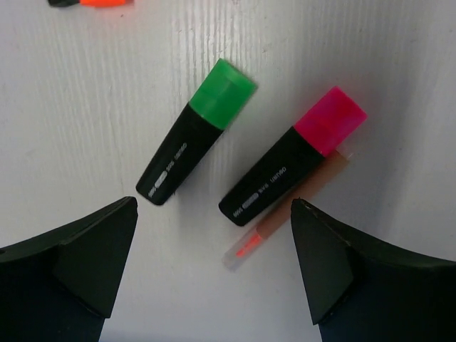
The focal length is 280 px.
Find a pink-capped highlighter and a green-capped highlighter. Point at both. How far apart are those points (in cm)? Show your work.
Pink-capped highlighter: at (331, 120), depth: about 15.3 cm
Green-capped highlighter: at (225, 90), depth: about 15.7 cm
Difference across the image: about 6.1 cm
Depth difference = 15.7 - 15.3 = 0.4 cm
Distance = sqrt(difference across the image^2 + depth difference^2) = sqrt(6.1^2 + 0.4^2) = 6.1 cm
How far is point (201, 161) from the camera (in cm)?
19.0
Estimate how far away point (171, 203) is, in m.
0.20
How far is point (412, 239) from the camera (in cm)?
18.5
